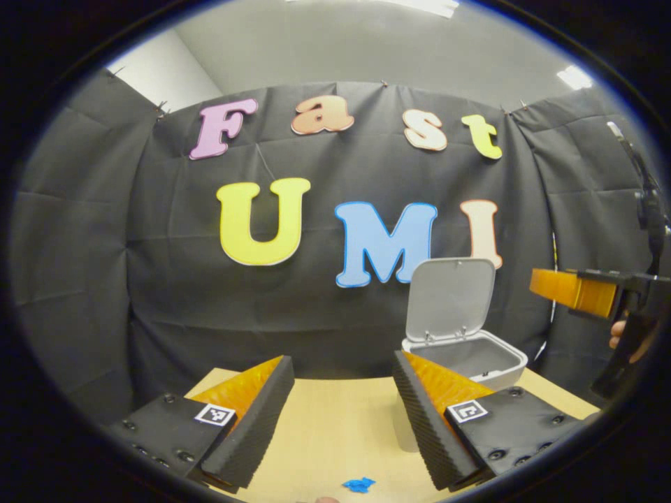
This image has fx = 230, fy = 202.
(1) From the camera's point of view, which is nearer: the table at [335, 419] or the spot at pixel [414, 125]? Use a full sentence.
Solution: Between the table at [335, 419] and the spot at pixel [414, 125], the lens is nearest to the table at [335, 419].
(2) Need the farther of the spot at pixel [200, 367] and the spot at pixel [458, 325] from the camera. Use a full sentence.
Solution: Given the spot at pixel [200, 367] and the spot at pixel [458, 325], the farther one from the lens is the spot at pixel [200, 367].
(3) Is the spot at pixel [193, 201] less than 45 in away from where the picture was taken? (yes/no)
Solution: Yes
